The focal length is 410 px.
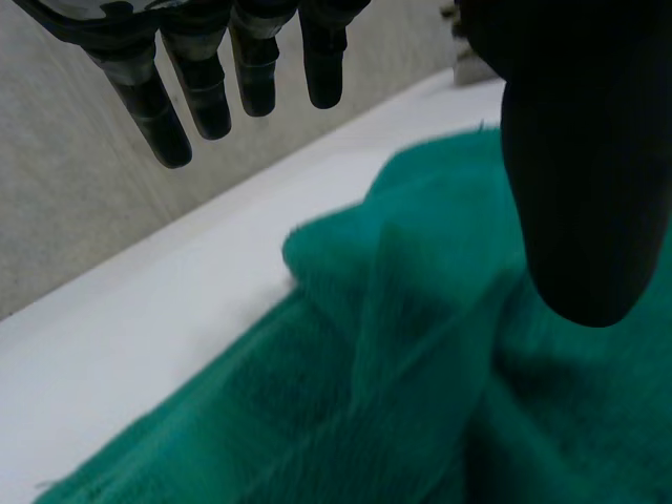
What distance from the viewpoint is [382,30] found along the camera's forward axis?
796 mm

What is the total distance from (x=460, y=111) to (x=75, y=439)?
0.480 m

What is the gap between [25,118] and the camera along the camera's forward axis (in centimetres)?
50.2

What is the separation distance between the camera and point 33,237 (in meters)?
0.524

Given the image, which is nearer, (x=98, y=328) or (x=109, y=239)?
(x=98, y=328)

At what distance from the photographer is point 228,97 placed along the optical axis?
0.641 m

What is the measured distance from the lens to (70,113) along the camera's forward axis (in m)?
0.528

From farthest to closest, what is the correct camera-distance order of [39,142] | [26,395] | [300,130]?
[300,130]
[39,142]
[26,395]

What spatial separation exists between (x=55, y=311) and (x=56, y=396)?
0.226 m

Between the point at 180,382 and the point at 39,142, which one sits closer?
the point at 180,382

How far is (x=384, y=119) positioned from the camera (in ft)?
2.113

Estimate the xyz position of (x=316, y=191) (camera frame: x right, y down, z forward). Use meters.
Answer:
(-0.021, -0.067, 0.431)

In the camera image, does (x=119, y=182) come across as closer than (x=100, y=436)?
No

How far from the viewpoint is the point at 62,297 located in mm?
489

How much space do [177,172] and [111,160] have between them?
89 mm

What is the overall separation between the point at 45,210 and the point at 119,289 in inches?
8.35

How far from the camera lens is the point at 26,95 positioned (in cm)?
49.9

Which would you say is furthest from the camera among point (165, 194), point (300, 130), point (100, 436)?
point (300, 130)

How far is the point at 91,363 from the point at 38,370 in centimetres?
7.0

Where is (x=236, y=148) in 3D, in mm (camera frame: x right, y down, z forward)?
(-161, -172, 663)

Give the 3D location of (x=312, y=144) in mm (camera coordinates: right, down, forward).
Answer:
(-43, -194, 719)

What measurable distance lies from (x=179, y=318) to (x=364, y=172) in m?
0.233

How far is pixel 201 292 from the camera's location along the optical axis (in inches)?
12.55
